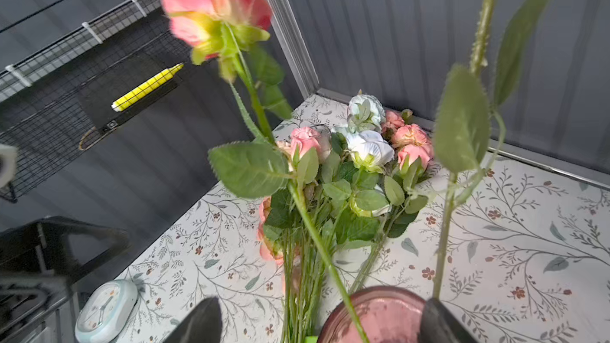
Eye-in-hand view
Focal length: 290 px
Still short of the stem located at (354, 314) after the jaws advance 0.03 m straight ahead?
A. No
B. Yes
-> B
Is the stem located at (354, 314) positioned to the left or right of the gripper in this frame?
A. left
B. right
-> B
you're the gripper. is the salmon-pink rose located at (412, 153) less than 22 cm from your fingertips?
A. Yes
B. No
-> B
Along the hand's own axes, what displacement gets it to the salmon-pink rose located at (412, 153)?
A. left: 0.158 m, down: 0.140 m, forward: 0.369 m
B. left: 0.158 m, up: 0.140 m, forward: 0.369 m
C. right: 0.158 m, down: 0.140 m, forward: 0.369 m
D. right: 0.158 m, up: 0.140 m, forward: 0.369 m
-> C
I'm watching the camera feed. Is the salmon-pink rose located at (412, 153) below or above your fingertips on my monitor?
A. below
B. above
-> B
